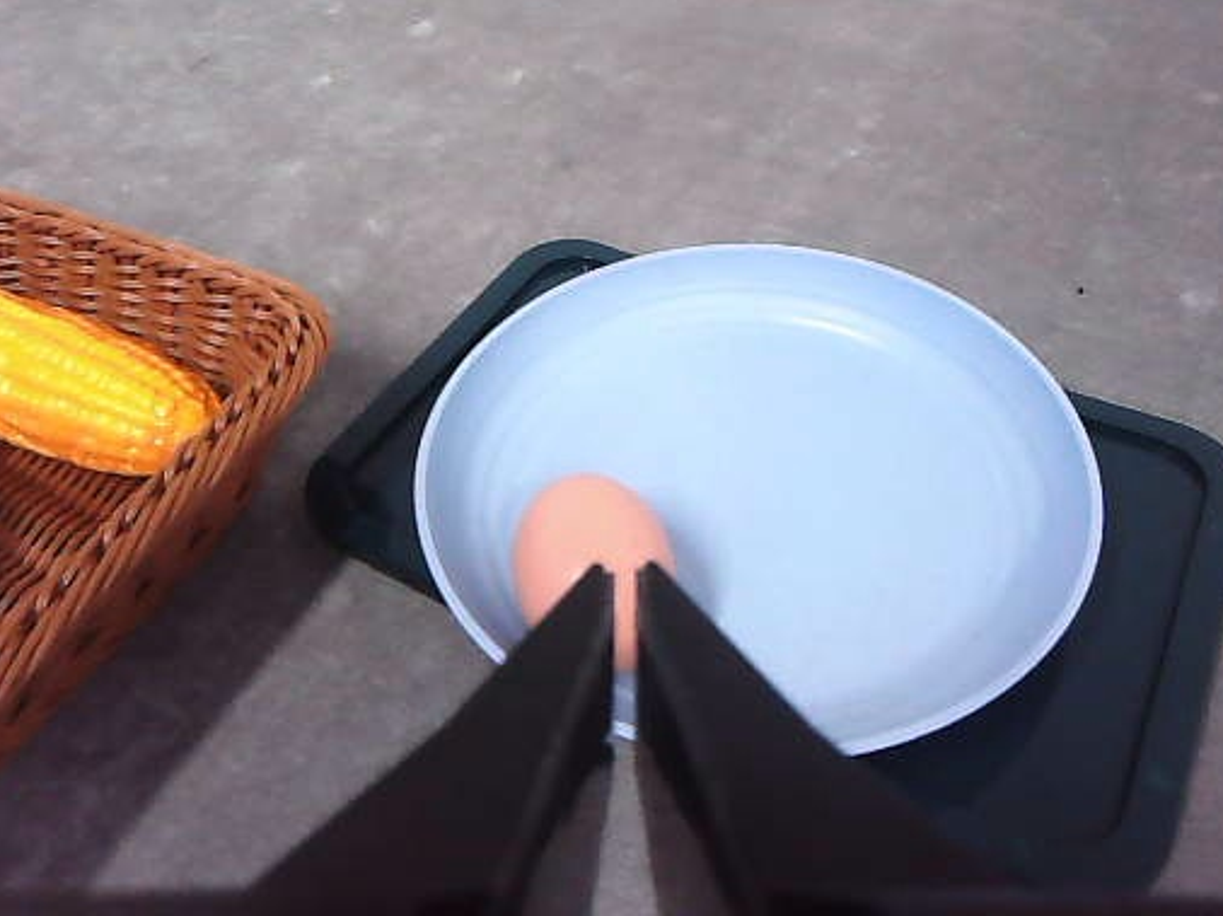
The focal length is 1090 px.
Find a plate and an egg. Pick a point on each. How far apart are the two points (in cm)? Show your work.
Plate: at (866, 470), depth ~ 34.6 cm
Egg: at (586, 518), depth ~ 29.4 cm
Difference in the image plane ~ 8.7 cm
Depth difference = 34.6 - 29.4 = 5.2 cm
Distance = sqrt(difference in the image plane**2 + depth difference**2) = sqrt(8.7**2 + 5.2**2) = 10.1 cm
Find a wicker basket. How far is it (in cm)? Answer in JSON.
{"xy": [80, 552], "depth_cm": 27.4}
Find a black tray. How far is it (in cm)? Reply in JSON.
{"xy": [1059, 781], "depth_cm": 27.4}
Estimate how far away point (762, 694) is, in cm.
9.1
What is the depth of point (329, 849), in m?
0.069
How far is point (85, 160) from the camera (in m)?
0.523
